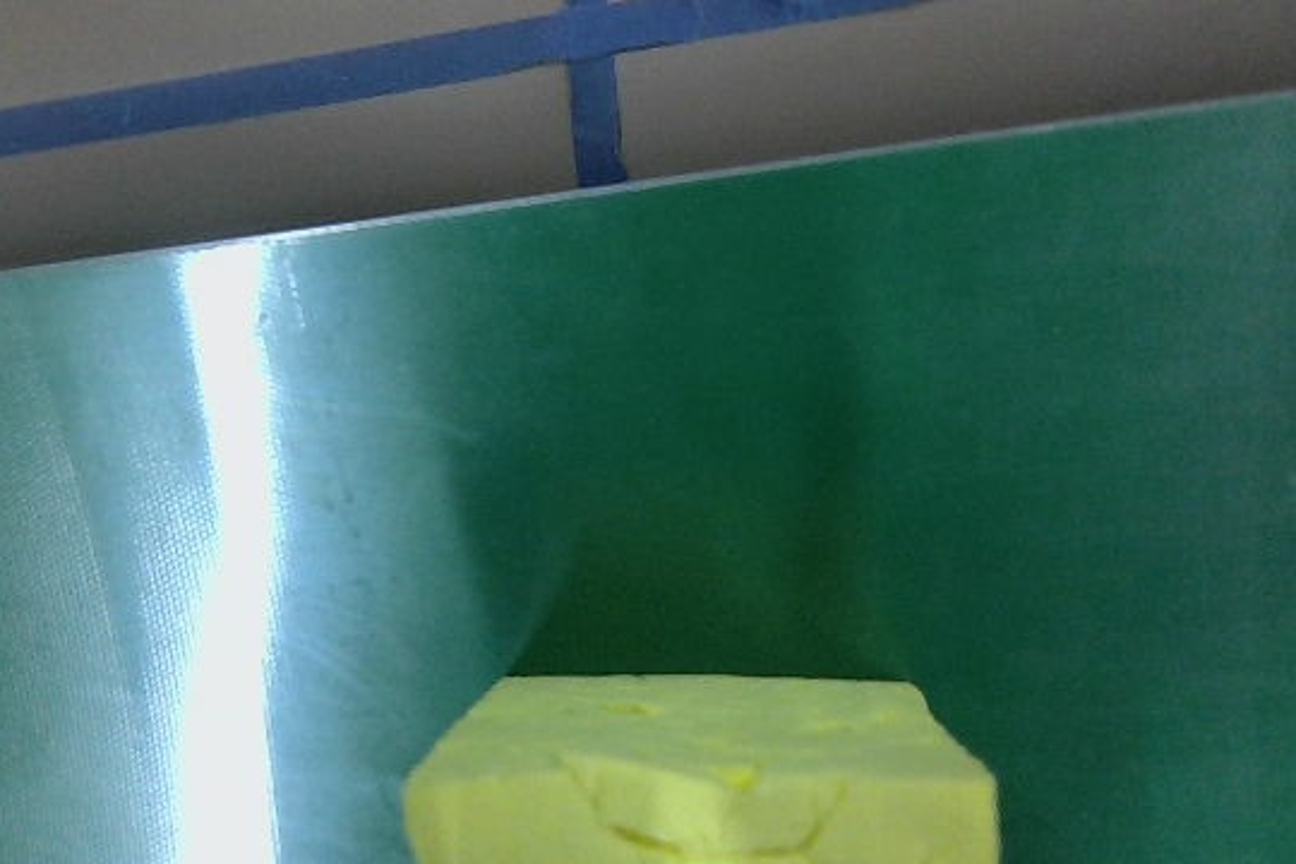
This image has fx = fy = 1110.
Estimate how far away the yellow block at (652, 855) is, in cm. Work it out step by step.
Actual size ≈ 6.4 cm
Endpoints: (414, 855), (999, 855)
Size in pixels = 999 − 414 = 585 px
Distance from the camera = focal length × actual size ÷ size in pixels = 1110 × 6.4 ÷ 585 = 12.1 cm
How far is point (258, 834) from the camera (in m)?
0.182
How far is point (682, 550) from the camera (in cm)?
16.6
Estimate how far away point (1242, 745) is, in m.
0.158
